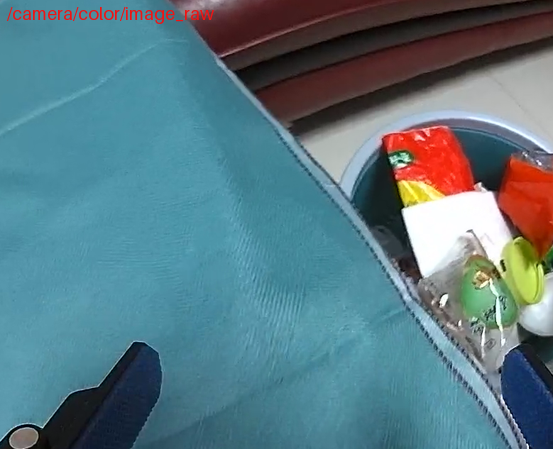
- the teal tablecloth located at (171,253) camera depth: 21.3 cm.
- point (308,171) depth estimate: 25.9 cm.
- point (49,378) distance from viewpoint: 18.8 cm.
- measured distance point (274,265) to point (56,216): 13.3 cm.
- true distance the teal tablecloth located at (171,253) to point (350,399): 11.0 cm.
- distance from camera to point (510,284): 28.6 cm.
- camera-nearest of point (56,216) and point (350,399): Point (350,399).
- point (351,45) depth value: 65.1 cm.
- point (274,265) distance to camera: 20.3 cm.
